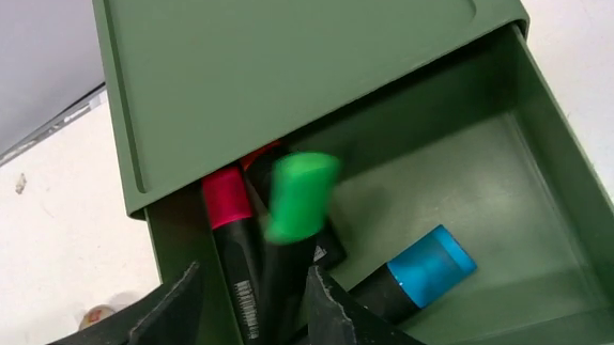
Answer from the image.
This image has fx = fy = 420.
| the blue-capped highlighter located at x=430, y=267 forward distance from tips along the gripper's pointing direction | 3 cm |
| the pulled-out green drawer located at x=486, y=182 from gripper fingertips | 12 cm |
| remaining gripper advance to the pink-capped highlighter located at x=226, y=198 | 9 cm |
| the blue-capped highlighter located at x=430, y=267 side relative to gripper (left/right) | Right |
